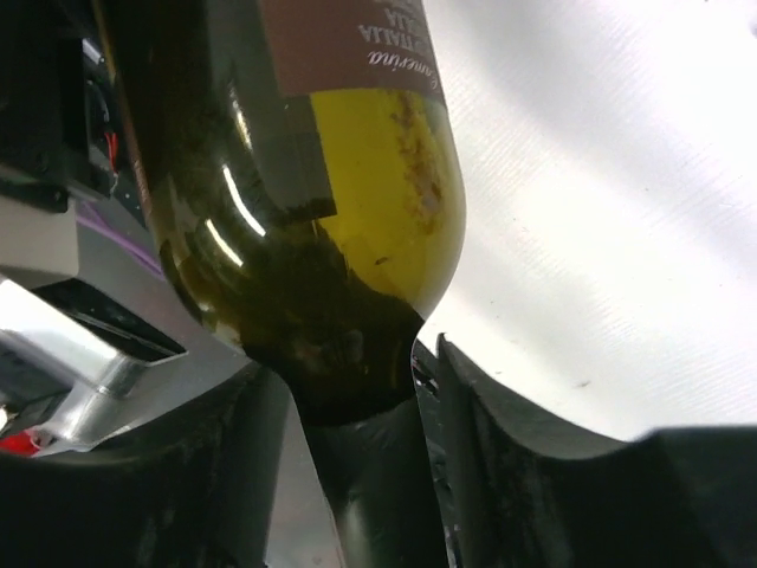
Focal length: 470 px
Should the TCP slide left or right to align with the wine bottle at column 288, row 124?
left
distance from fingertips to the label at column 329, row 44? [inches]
around 3.5 in
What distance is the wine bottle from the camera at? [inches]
around 3.5 in
